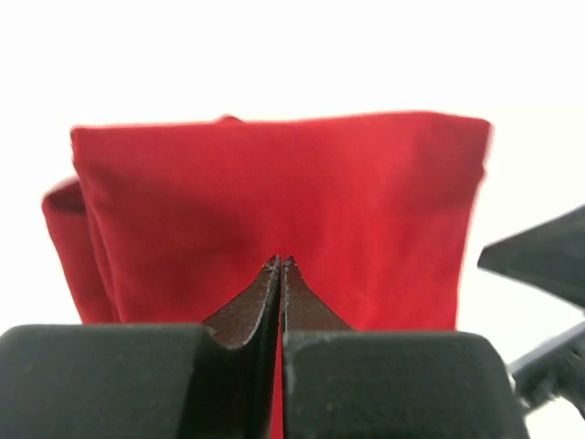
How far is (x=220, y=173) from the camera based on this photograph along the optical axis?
0.159 meters

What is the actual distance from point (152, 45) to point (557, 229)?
200mm

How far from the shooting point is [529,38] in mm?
246

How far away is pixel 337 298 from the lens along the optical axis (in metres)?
0.207

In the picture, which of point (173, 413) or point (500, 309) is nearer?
point (173, 413)

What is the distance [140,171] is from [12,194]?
0.054m

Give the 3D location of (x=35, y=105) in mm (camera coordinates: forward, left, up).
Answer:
(139, 104, 46)

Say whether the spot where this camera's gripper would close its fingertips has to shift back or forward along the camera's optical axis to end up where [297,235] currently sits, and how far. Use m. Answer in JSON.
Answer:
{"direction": "forward", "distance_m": 0.037}

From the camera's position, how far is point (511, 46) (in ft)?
0.790

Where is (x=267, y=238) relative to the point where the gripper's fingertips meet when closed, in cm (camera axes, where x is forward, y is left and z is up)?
(2.9, 0.7, 1.7)

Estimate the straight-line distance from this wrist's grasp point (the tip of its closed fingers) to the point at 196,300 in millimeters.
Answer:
47

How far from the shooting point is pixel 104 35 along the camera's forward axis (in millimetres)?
142

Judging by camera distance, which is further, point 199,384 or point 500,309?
point 500,309

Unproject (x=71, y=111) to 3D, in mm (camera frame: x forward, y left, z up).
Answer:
(145, 94, 46)

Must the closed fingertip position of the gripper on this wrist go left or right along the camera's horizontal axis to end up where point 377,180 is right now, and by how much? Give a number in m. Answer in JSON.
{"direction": "right", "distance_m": 0.052}

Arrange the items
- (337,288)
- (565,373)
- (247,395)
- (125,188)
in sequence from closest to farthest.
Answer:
1. (247,395)
2. (125,188)
3. (337,288)
4. (565,373)

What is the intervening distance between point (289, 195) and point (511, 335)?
0.327 metres

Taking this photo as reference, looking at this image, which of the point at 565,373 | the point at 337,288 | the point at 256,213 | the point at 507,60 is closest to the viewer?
the point at 256,213

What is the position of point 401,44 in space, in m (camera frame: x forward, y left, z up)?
(0.203, -0.059, 0.102)

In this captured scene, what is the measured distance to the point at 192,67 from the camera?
0.160m

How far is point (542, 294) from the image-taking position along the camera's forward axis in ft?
1.224

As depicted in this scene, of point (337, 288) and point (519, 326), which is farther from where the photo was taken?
point (519, 326)

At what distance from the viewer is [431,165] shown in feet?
0.704

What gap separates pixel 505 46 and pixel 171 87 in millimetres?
221

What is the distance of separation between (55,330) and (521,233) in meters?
0.199

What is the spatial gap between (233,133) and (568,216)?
164mm

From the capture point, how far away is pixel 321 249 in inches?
7.60
